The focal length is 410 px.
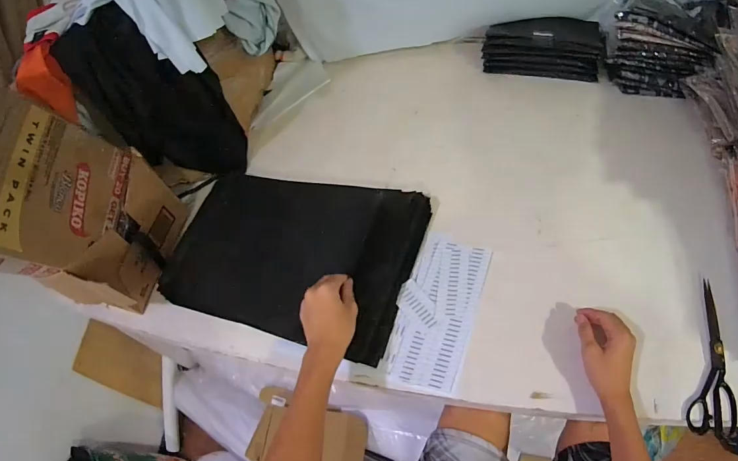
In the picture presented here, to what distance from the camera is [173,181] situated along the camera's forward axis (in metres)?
0.879

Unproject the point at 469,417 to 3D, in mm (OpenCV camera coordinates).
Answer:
(145, 277, 542)

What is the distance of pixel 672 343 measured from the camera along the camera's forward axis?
1.437 feet

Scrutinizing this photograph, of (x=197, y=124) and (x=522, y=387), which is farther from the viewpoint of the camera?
(x=197, y=124)

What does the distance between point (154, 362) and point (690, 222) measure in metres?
1.790

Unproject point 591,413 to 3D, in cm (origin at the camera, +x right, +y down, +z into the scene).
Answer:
(28.8, 23.7, 43.3)

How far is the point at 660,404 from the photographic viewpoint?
0.397 metres

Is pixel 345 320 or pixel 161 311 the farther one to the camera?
pixel 161 311

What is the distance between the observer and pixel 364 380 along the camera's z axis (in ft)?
1.791

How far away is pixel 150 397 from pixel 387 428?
1.037 meters

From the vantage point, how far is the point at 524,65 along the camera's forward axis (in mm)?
844

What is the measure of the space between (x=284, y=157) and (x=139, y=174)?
0.321 m

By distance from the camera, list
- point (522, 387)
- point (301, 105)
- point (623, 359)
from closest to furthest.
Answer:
point (623, 359) → point (522, 387) → point (301, 105)

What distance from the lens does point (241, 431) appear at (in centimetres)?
123.7

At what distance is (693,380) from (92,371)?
1700 mm

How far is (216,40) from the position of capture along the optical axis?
75.4 cm

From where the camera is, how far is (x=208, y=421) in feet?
4.313

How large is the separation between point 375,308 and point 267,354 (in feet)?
0.639

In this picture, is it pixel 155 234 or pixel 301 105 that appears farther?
pixel 301 105

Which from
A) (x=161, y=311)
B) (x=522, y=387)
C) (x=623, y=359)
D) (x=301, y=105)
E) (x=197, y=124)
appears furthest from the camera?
(x=301, y=105)

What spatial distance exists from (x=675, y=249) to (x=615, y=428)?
0.335 metres

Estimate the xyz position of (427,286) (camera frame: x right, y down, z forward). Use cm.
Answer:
(8.9, 8.5, 60.9)

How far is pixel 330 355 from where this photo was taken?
0.487 m
